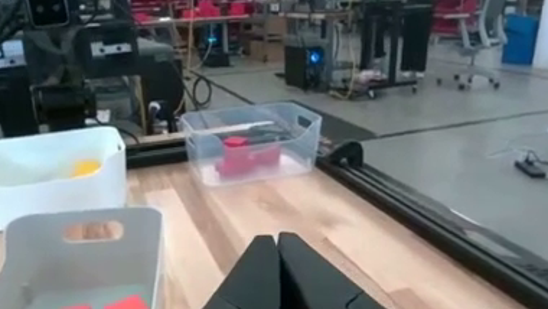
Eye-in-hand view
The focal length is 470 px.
Input: Looking at this photo, what's the depth of the spot at (460,148)? Answer in a sentence.
Output: It's 3.43 m away.
Input: Can you tell how far the spot at (532,81) is from the camera? Tell me briefly.
Output: Roughly 5.41 m from the viewpoint.
Input: What distance is the spot at (408,176) from the camera at? Tell me briefly.
Output: Maybe 2.95 m.
Input: Give the depth of the spot at (283,192) relative to the camera. Tell me briefly.
Output: Roughly 0.65 m.
Input: Tell me the distance from the camera to the spot at (266,77). Answer in a sentence.
Output: It's roughly 5.56 m from the lens.
Input: how much deeper in the frame is the spot at (394,101) than the spot at (377,208)
Answer in a sentence.
Output: I'd say 4.15 m.
Input: Report the point-to-point distance between the spot at (283,192) and the spot at (394,101). Tell me briefly.
Output: Just about 4.30 m.
Input: dist the spot at (532,81) to the spot at (460,148)? Tell me briefly.
Output: About 2.59 m.
